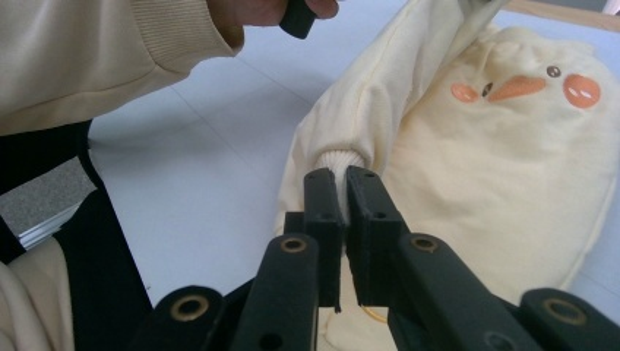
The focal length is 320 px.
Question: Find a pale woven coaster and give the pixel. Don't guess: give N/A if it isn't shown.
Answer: N/A

